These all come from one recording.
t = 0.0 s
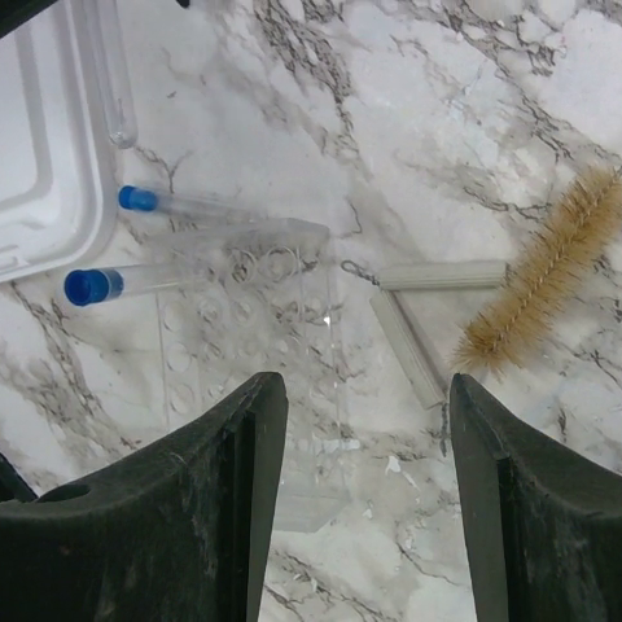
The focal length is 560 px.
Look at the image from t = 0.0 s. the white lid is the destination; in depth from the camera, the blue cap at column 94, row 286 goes farther
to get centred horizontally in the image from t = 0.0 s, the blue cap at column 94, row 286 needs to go right.
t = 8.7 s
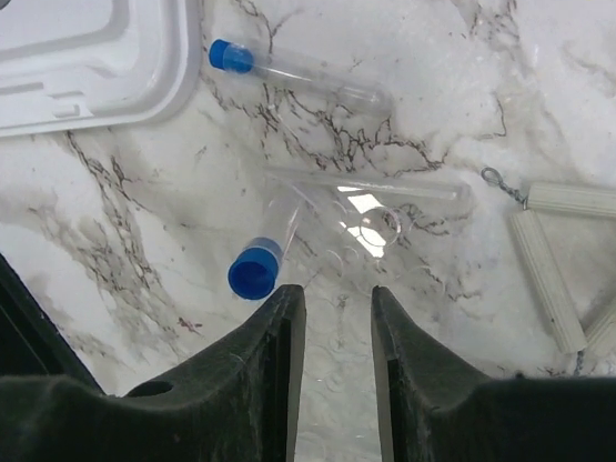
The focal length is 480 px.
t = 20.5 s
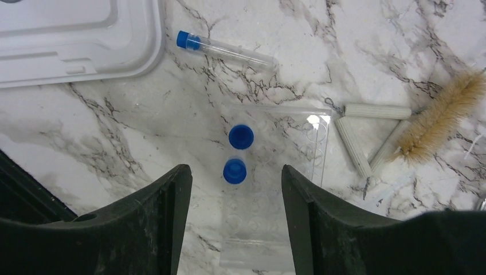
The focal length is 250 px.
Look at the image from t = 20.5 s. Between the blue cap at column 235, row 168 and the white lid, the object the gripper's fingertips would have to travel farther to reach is the white lid.
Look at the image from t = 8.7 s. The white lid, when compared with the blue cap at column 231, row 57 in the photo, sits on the left.
